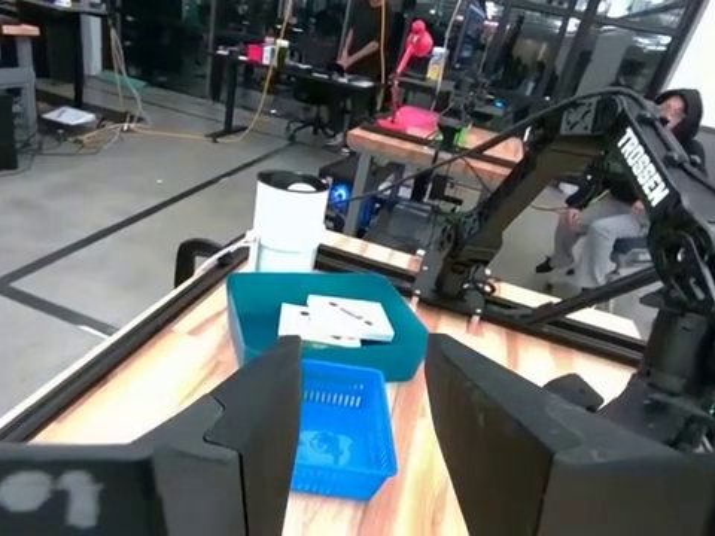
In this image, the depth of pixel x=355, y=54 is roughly 4.17m.
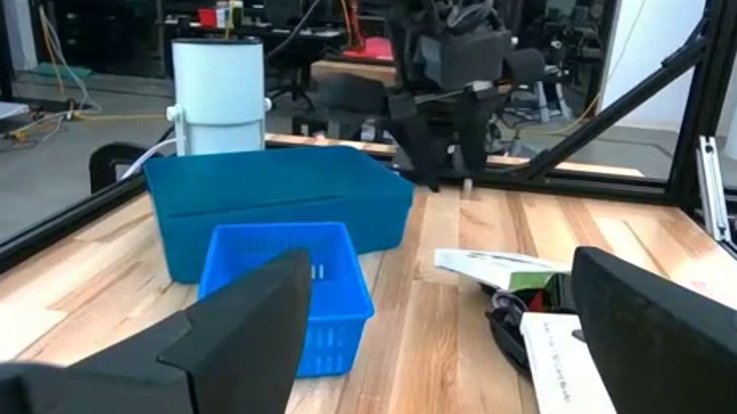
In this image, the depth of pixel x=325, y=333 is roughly 0.34m.
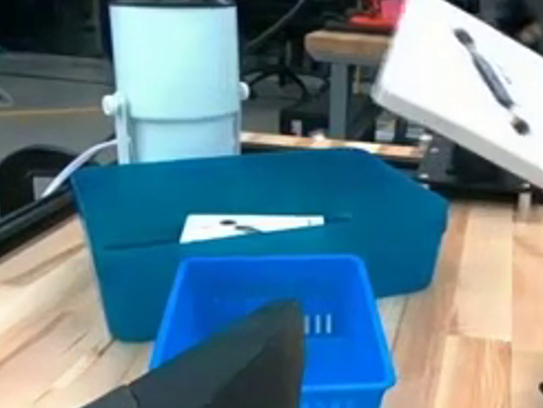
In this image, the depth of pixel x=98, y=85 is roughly 4.84m.
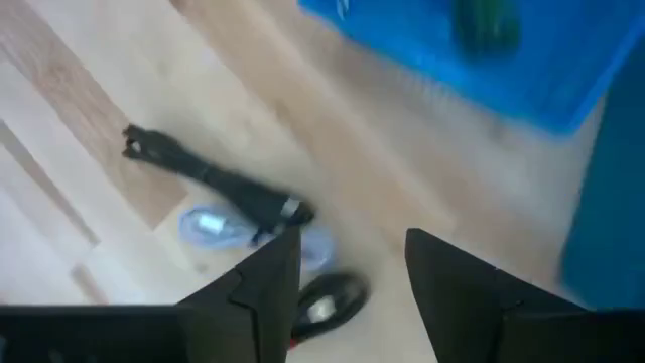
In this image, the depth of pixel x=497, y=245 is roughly 0.21m.
